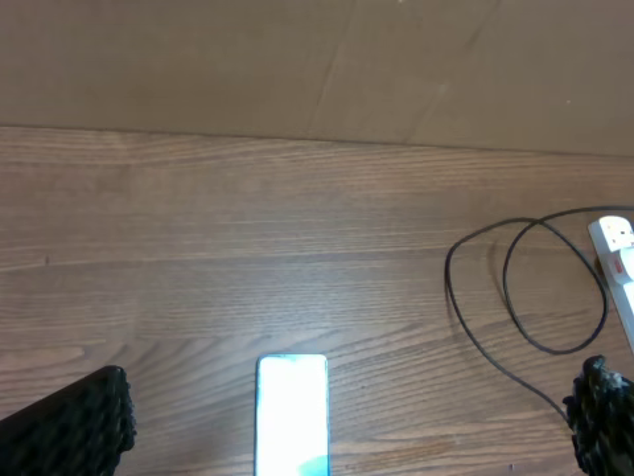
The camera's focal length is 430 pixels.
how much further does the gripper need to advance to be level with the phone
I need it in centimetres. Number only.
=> 27.4
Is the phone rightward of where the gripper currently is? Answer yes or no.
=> No.
